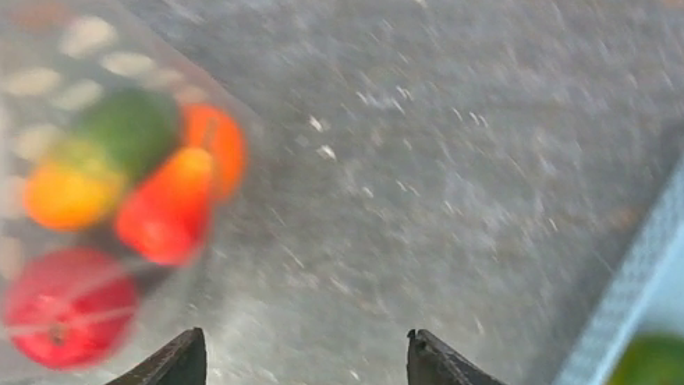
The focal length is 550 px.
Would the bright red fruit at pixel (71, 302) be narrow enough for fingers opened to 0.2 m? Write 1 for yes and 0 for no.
1
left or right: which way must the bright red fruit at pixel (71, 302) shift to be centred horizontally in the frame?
right
